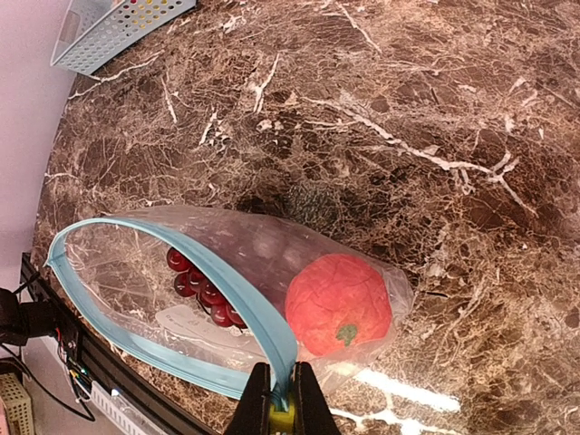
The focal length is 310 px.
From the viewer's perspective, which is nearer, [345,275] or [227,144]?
[345,275]

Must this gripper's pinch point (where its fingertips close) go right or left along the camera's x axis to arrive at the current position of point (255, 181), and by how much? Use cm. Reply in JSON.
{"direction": "left", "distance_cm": 2.5}

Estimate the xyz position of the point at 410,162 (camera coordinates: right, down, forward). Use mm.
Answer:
(104, -45, 234)

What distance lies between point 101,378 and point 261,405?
448 millimetres

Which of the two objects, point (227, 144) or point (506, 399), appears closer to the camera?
point (506, 399)

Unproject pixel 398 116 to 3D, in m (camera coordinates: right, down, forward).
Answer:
(0.099, -0.086, 0.241)

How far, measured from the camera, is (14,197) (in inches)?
19.05

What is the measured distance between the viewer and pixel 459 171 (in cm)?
21.7

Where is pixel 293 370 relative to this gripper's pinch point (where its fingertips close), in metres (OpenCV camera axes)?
(0.003, -0.007, -0.009)

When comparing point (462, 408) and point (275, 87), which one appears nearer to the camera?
point (462, 408)

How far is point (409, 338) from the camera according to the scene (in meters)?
0.22

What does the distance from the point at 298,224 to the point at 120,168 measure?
271mm

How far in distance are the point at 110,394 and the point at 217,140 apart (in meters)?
0.40

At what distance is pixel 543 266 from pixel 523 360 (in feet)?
0.25

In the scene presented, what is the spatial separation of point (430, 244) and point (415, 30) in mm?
199

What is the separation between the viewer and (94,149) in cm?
41.8

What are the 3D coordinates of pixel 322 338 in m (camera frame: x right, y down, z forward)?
(0.020, 0.060, 0.147)

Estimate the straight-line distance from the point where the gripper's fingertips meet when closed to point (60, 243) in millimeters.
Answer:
135

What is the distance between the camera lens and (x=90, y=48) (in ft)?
1.26

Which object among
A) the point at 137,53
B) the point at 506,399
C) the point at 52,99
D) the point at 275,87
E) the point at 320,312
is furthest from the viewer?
the point at 52,99

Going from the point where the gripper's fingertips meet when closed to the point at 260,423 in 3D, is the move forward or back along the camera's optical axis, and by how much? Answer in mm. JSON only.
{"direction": "back", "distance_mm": 33}

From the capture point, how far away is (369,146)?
24.9 centimetres

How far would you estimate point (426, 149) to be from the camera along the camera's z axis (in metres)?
0.23

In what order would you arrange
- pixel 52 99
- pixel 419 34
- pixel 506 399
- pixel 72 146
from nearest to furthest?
pixel 506 399, pixel 419 34, pixel 72 146, pixel 52 99

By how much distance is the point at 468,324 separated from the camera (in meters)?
0.20

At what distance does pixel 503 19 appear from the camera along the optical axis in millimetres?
201

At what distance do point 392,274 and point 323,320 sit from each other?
108 mm
